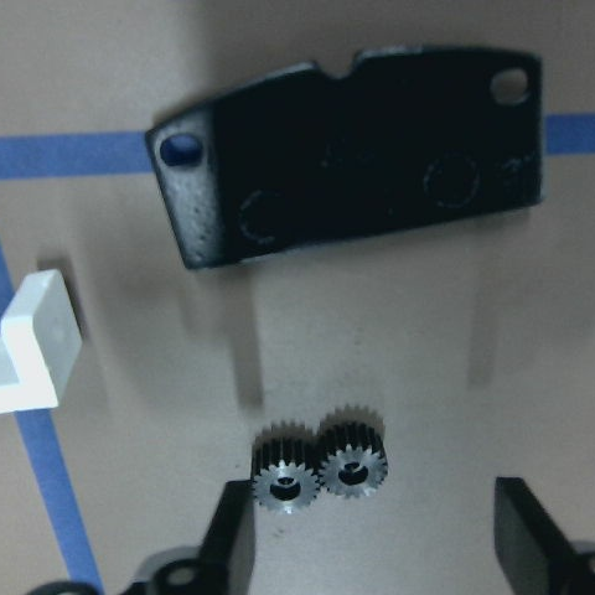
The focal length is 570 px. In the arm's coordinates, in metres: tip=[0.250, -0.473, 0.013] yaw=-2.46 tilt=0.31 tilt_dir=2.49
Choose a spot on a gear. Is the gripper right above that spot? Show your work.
Gear: at (353, 464)
Going straight down, the gripper lands at: (365, 470)
Offset right in the picture ~ -0.004 m
Offset up in the picture ~ 0.000 m
Picture right, in the arm's axes = (cos(yaw), sin(yaw)) = (cos(-2.46), sin(-2.46)) = (-0.777, -0.630)
Picture up, in the arm's axes = (-sin(yaw), cos(yaw)) = (0.630, -0.777)
Move = offset right * picture right + offset up * picture up = -0.004 * (-0.777, -0.630) + 0.000 * (0.630, -0.777) = (0.003, 0.003) m
New position = tip + move = (0.250, -0.473) + (0.003, 0.003) = (0.253, -0.470) m
Length of the move = sqrt(0.003**2 + 0.003**2) = 0.004 m
Lined up (within 0.02 m)? 0.004 < 0.02, so yes
